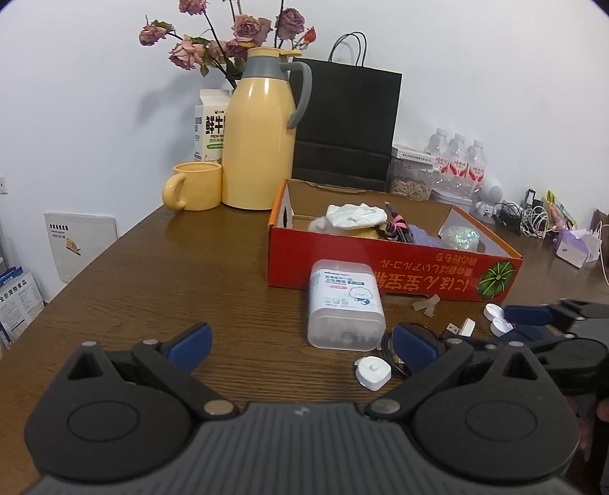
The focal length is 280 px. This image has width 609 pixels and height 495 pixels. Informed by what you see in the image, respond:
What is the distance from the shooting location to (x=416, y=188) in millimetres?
624

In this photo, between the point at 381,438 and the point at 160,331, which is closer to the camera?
the point at 381,438

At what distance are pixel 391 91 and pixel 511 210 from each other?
0.517 metres

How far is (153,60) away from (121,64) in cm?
12.2

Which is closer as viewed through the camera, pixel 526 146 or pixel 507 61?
pixel 507 61

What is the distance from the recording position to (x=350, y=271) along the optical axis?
0.269 metres

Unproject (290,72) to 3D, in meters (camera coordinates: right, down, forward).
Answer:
(-0.028, -0.406, 0.542)

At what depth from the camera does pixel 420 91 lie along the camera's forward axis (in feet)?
2.061

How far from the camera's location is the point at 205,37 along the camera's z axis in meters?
0.566

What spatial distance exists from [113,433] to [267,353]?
18.7 cm

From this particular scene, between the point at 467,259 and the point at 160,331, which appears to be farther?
the point at 467,259

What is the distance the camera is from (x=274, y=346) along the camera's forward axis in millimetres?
232

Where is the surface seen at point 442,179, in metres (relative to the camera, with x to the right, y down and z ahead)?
(0.375, -0.201, 0.685)

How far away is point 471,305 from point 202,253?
35.8 centimetres

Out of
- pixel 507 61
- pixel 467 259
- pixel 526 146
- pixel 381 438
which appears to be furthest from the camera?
pixel 526 146

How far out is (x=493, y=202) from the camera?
2.292 ft

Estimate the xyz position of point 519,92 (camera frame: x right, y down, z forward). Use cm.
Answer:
(67.9, -50.7, 58.5)

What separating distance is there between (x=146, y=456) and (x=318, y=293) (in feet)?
0.674

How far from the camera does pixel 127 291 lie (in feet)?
0.876

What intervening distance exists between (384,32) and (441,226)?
0.535m

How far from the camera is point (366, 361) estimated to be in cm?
21.3

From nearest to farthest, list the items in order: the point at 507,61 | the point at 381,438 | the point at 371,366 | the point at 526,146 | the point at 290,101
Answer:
the point at 381,438, the point at 371,366, the point at 290,101, the point at 507,61, the point at 526,146

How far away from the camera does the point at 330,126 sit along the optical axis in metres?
0.591
